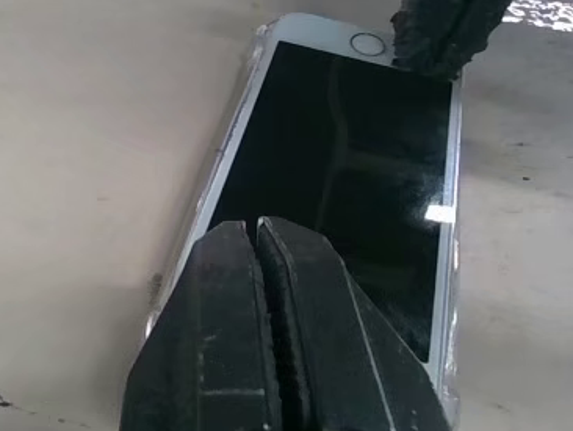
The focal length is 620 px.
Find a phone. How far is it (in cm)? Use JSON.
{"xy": [342, 141], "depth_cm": 16.4}
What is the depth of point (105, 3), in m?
0.21
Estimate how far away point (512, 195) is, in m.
0.17
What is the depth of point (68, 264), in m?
0.14
